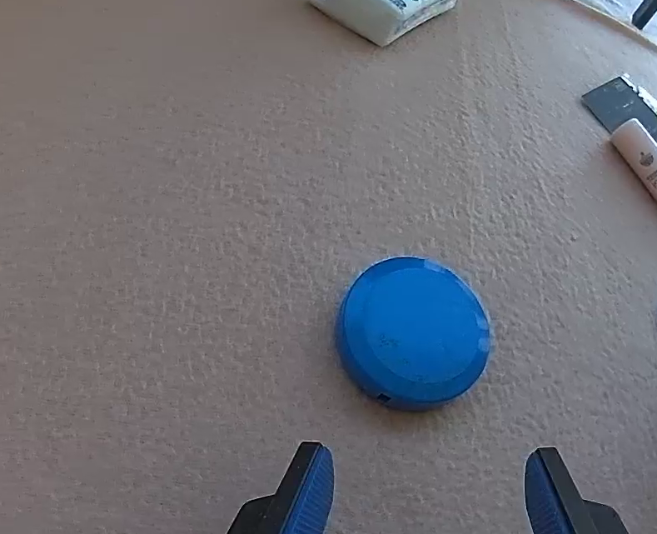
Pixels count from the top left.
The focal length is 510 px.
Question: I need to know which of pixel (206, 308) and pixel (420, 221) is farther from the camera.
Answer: pixel (420, 221)

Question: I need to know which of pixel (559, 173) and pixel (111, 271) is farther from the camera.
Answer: pixel (559, 173)

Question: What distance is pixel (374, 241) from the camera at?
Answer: 18.4 cm

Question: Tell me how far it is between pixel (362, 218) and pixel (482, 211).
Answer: 5.3 cm

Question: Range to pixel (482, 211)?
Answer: 20.3 cm

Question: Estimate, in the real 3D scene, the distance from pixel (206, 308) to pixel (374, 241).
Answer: 6.4 cm

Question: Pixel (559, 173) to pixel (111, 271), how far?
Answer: 20.0 cm

